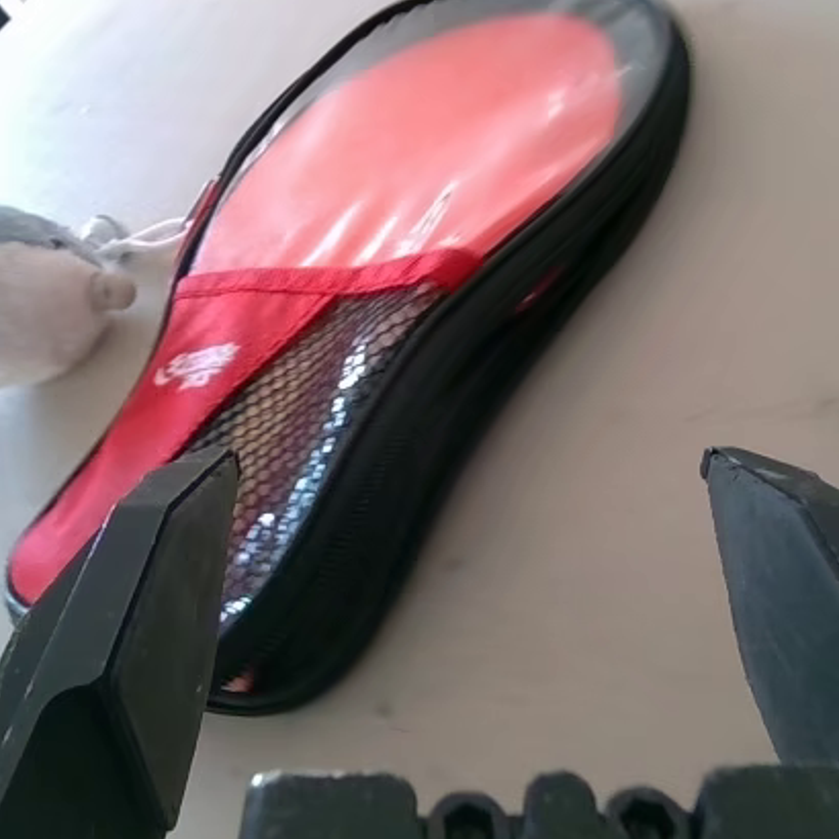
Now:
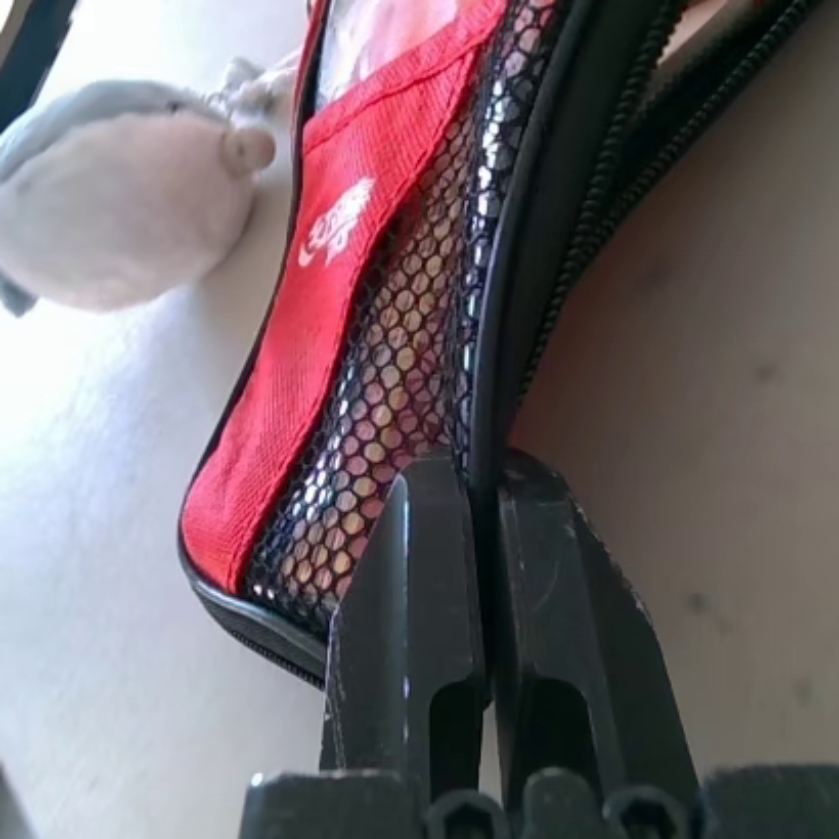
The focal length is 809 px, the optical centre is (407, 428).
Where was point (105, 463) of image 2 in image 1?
out of view
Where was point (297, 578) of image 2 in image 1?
hidden
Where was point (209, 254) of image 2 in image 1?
[56, 367]
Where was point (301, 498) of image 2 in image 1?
hidden
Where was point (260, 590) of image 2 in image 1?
hidden
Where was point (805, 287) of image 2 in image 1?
[475, 515]
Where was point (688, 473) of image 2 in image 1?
[384, 622]
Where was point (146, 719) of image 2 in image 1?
out of view
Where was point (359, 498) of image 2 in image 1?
hidden
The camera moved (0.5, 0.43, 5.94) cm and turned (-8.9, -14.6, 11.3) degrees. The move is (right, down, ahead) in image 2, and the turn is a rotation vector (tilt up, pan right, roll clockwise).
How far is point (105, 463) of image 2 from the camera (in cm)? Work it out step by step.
In image 1: out of view, so can't triangulate
Depth ≈ 29.3 cm
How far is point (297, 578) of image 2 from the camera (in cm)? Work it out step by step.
In image 1: hidden, so can't triangulate
Depth ≈ 13.7 cm
